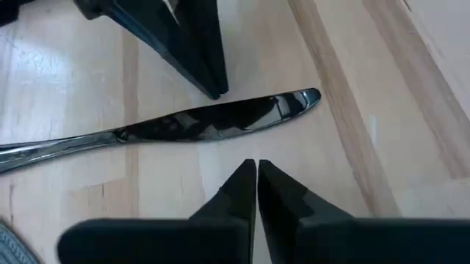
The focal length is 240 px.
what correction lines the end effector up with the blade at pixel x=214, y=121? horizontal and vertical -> 2.2 centimeters to the left, 1.5 centimeters up.
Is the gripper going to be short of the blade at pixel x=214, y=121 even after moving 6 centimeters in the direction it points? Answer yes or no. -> No.
